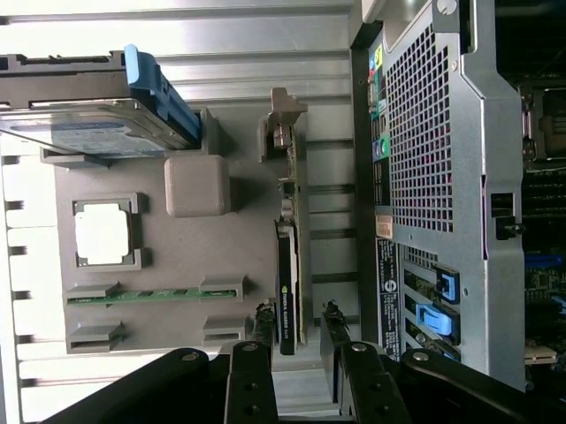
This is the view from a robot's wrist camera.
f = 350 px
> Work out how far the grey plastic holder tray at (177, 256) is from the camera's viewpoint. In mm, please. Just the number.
304
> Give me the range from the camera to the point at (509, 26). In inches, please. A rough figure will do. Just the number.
11
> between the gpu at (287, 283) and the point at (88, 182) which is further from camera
point at (88, 182)
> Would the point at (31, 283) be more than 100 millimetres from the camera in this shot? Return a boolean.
True
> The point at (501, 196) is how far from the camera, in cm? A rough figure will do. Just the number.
14
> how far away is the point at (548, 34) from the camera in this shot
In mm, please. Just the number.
291
